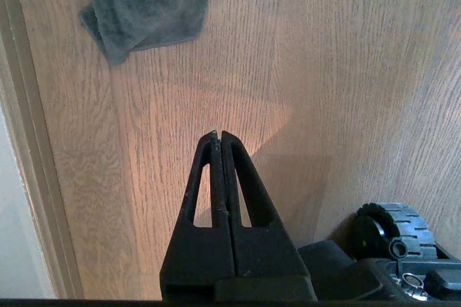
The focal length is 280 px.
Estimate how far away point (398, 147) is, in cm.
49.3
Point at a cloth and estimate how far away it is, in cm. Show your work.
Position in the image: (143, 22)
Edge pixels: (88, 30), (201, 30)
Size in pixels = 201 - 88 = 113 px
Actual size ≈ 16.7 cm
Depth = focal length * actual size / size in pixels = 280 * 16.7 / 113 = 41.4 cm
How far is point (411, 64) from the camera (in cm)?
43.4
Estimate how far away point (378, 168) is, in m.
0.511
